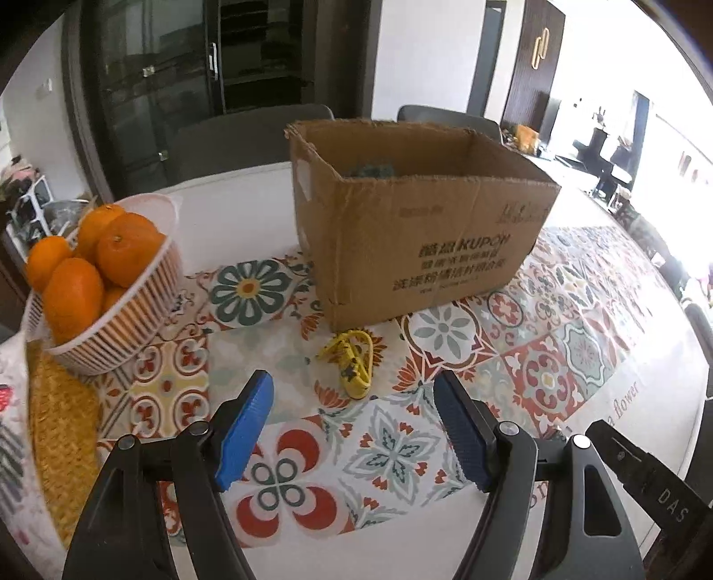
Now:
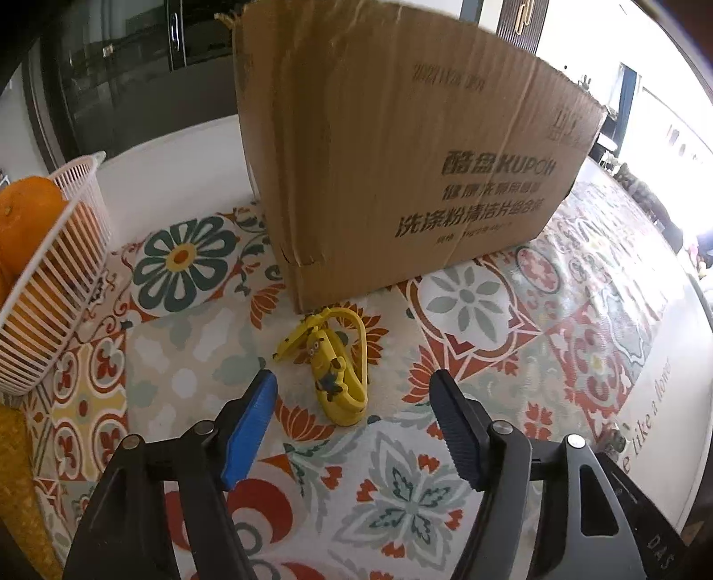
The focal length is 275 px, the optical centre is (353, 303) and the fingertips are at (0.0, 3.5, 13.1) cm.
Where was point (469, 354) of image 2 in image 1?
[439, 364]
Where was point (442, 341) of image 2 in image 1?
[421, 355]
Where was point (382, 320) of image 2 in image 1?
[384, 340]
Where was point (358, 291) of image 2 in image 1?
[370, 321]
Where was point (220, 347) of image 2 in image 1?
[280, 349]
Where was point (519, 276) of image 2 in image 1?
[487, 314]
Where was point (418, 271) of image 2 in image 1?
[409, 309]
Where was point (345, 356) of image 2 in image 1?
[360, 358]
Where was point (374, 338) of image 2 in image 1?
[378, 350]
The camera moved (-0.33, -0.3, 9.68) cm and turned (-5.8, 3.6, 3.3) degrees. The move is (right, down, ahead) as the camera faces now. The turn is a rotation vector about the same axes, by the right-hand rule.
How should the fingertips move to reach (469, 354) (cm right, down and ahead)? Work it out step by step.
In image 1: (439, 364)
Lens distortion: small
Without the rotation = (439, 364) rotated by (5.8, -3.6, -3.3) degrees = (422, 330)
Parallax in x = 422 - 469 = -47 px
Pixels from centre = 422 - 353 = 69 px
Depth = (focal length * move right - pixels from centre * move ahead) / parallax = (275 * (-0.33) - 69 * 9.68) / (-47) = (-90.75 - 667.92) / (-47) = -758.67 / (-47) = 16.1 cm
Right of the camera ~ 7.4 cm
Down from the camera ~ 3.2 cm
From the fingertips = (right, down, depth) - fingertips = (7.4, 3.2, 16.1) - (0.0, 3.5, 13.1) = (7.4, -0.3, 3.0) cm
Between the fingers? no
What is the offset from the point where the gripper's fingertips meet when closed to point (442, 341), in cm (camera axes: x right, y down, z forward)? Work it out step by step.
In image 1: (421, 355)
Lens distortion: small
Without the rotation = (421, 355) rotated by (5.8, -3.6, -3.3) degrees = (404, 323)
Parallax in x = 404 - 442 = -38 px
Pixels from centre = 404 - 353 = 51 px
Depth = (focal length * move right - pixels from centre * move ahead) / parallax = (275 * (-0.33) - 51 * 9.68) / (-38) = (-90.75 - 493.68) / (-38) = -584.43 / (-38) = 15.4 cm
Right of the camera ~ 5.2 cm
Down from the camera ~ 2.2 cm
From the fingertips = (right, down, depth) - fingertips = (5.2, 2.2, 15.4) - (0.0, 3.5, 13.1) = (5.2, -1.3, 2.3) cm
Between the fingers? no
